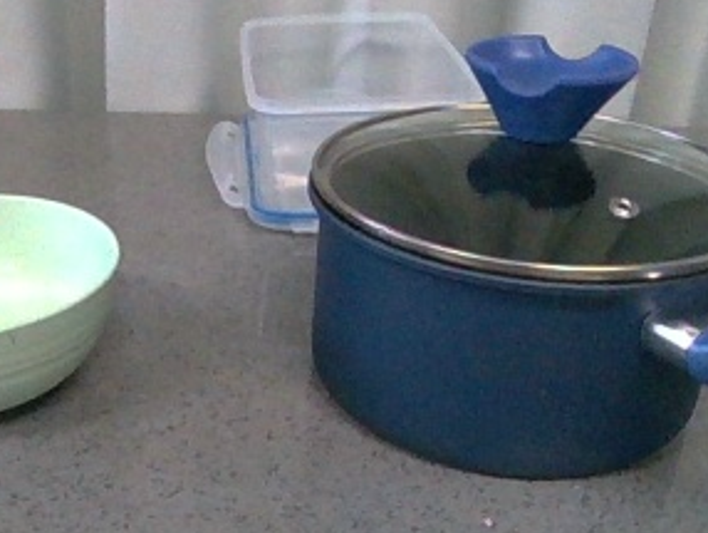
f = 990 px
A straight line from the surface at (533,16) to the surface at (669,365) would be 44.5 centimetres long.
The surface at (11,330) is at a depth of 33.3 centimetres.
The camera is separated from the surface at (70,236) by 42.7 centimetres.
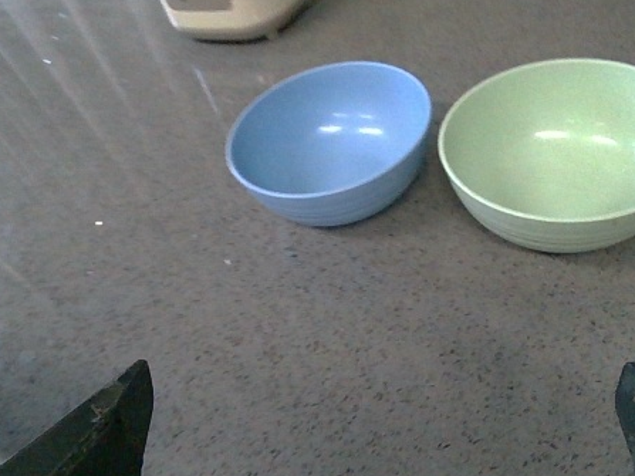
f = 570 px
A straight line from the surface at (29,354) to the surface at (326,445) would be 21.5 centimetres long.
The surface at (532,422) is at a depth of 25.6 centimetres.
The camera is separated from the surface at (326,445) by 27.6 centimetres.
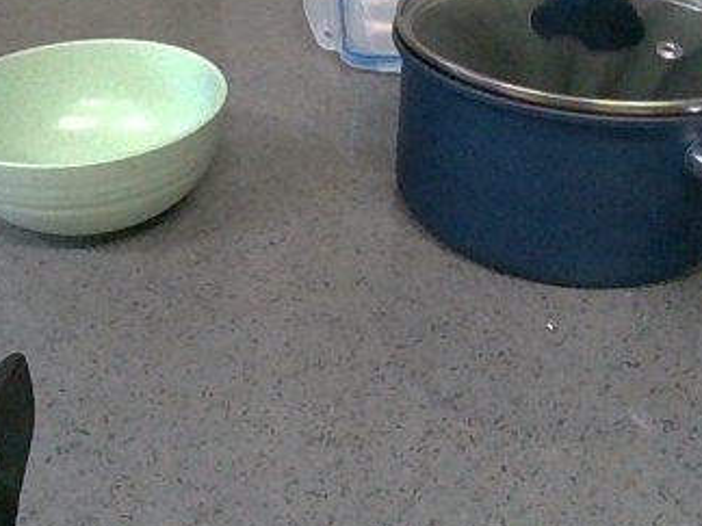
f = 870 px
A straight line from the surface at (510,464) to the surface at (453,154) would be 12.9 centimetres long.
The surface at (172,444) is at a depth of 29.2 centimetres.
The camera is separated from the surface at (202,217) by 40.4 centimetres.
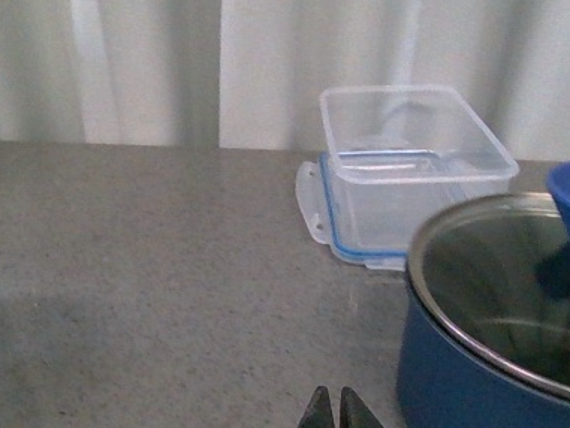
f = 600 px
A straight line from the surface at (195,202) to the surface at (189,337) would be 19.1 centimetres long.
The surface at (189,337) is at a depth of 37.1 centimetres.
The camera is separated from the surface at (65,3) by 58.8 centimetres.
